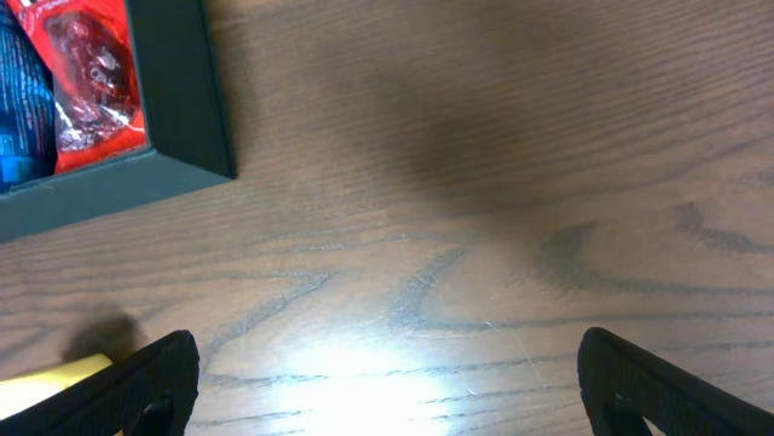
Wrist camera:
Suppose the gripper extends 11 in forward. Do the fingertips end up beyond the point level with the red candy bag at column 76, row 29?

yes

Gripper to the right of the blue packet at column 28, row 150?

yes

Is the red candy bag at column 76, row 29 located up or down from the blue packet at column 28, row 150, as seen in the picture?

up

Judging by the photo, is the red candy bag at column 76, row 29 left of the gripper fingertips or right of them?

left

